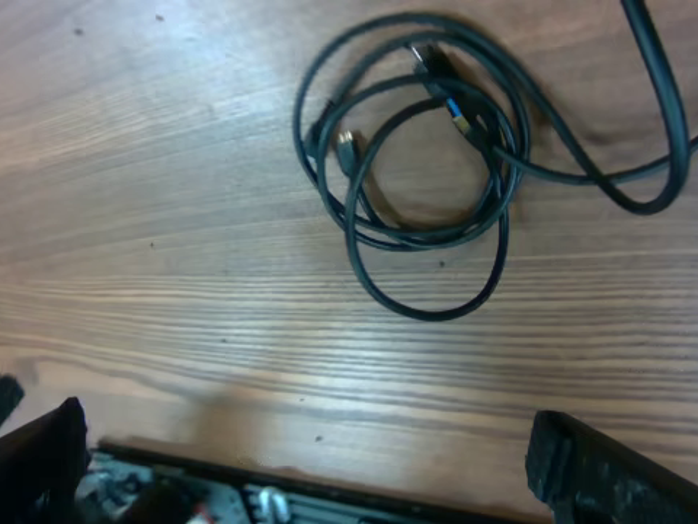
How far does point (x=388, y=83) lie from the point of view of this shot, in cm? 28.4 cm
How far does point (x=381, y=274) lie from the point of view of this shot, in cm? 34.5 cm
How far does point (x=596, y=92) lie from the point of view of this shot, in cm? 25.5 cm
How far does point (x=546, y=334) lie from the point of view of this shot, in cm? 31.9 cm
